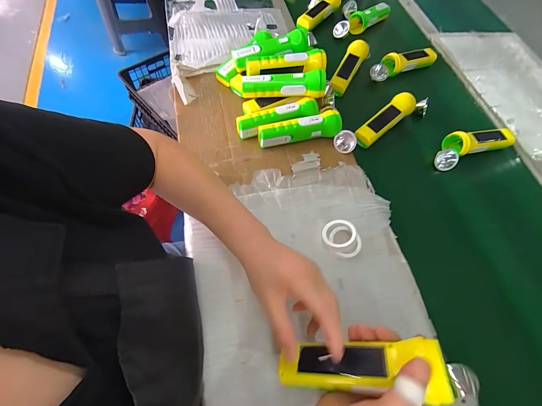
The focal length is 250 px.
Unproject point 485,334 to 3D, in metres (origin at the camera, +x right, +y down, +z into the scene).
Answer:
(0.409, 0.252, 0.480)

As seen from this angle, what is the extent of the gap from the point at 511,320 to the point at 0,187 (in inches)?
28.60

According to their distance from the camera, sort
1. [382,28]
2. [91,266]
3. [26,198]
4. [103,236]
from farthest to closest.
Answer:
[382,28]
[103,236]
[91,266]
[26,198]

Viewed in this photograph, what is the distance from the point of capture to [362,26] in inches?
24.71

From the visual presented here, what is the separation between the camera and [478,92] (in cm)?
57.3

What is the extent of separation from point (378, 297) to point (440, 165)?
30.1cm

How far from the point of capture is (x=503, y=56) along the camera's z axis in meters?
0.620

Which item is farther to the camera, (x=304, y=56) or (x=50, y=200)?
(x=304, y=56)

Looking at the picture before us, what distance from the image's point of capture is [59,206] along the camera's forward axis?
0.184 m

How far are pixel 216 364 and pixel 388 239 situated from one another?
322 millimetres

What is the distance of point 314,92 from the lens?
0.471 m

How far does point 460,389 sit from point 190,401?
9.56 inches

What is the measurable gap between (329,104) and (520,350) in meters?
0.574

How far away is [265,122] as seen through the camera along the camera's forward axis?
46.9cm

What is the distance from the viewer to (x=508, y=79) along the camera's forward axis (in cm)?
58.1

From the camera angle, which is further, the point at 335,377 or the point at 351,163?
the point at 351,163

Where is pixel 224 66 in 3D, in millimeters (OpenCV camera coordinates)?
(-96, -278, 512)

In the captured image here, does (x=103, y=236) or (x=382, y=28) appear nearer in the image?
(x=103, y=236)

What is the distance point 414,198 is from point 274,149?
0.317 m

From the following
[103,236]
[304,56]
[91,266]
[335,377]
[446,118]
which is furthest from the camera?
[446,118]

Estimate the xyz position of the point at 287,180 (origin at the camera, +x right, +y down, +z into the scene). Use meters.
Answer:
(0.030, -0.041, 0.462)

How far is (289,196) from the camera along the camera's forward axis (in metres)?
0.450

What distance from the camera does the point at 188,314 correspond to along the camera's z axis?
258mm
